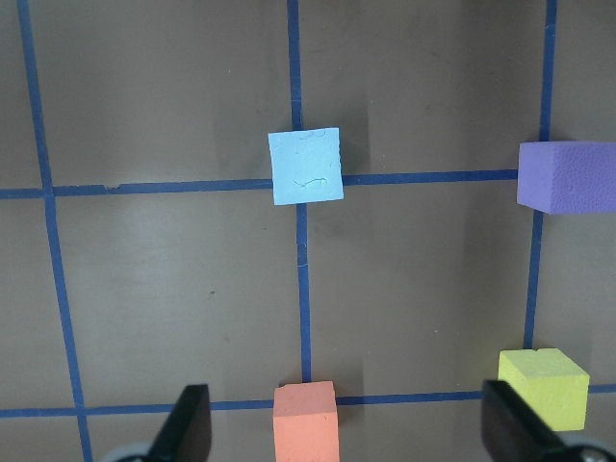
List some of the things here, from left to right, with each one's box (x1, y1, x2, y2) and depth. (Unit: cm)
light blue foam block: [269, 128, 344, 205], 37.3 cm
orange foam block: [273, 381, 340, 462], 41.8 cm
yellow foam block: [499, 348, 589, 431], 41.8 cm
purple foam block: [518, 141, 616, 214], 37.7 cm

